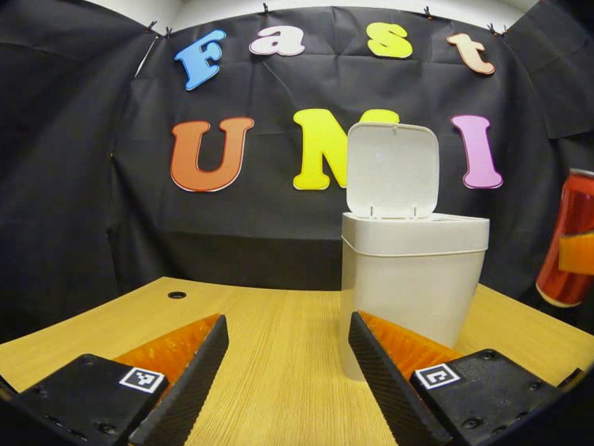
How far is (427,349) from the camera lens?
97 mm

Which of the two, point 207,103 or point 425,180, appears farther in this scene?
point 207,103

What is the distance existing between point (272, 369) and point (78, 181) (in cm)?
85.7

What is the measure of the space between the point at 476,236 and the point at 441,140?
591 millimetres

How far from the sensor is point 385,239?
266 millimetres

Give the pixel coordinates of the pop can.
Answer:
[585, 206]

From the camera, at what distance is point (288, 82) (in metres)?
0.74

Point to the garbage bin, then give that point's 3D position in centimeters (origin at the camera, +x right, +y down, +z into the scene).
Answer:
(412, 279), at (13.3, 7.4, 26.4)

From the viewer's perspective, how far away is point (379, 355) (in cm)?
9.9

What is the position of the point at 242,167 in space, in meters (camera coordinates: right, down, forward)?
(-0.170, -0.195, 0.758)

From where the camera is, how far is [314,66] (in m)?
0.73

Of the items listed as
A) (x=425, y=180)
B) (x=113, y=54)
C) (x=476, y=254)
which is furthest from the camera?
(x=113, y=54)

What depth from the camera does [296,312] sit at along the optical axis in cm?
56.9

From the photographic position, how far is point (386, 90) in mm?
715

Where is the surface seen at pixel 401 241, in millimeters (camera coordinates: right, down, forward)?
(116, 24, 261)

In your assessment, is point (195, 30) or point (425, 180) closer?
point (425, 180)

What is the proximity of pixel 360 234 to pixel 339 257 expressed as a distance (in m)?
0.44

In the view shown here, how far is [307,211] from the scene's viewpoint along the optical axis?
72.9cm

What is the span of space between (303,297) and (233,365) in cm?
34.2
